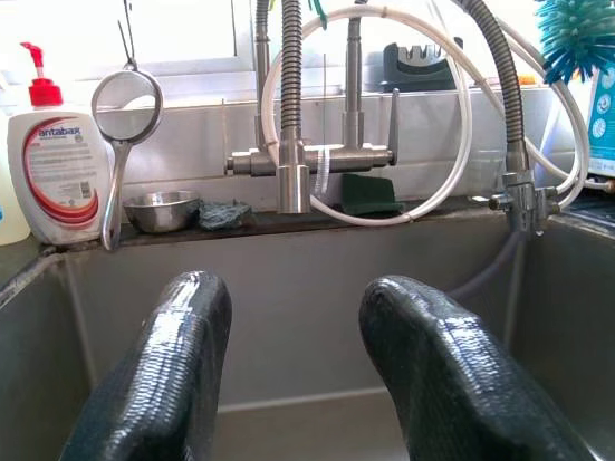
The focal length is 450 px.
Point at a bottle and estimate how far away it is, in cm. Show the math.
Location: (57, 147)
Endpoints: (40, 49), (72, 242)
Size in pixels = √((72 − 40)² + (242 − 49)²) = 196 px
Real size ≈ 18.4 cm
Depth = focal length × real size ÷ size in pixels = 450 × 18.4 ÷ 196 = 42.2 cm
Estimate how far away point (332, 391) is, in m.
0.556
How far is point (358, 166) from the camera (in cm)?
48.8
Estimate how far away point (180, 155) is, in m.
0.504
